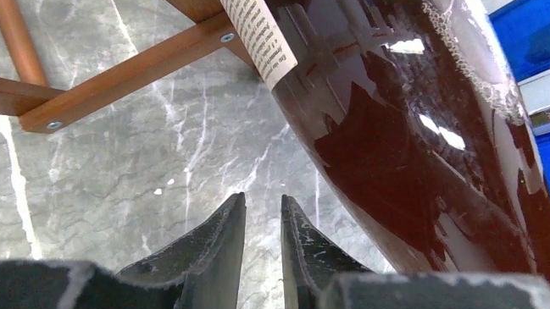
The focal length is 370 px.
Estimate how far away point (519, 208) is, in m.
0.101
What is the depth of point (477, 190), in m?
0.099
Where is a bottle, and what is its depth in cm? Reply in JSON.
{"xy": [367, 35], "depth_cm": 9.5}
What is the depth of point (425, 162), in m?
0.099
